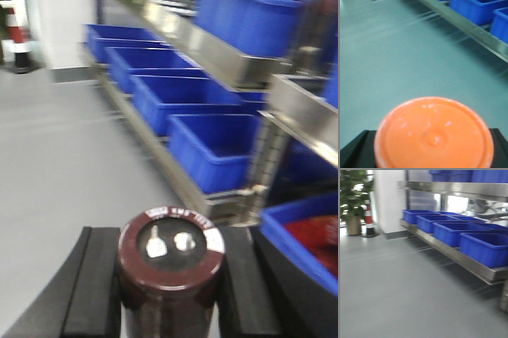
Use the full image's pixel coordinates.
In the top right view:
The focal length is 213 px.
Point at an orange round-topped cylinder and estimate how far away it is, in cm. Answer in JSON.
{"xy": [433, 139], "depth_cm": 8.7}
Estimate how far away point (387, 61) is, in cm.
175.5
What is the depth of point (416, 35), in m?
2.085
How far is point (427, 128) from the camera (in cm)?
9.1
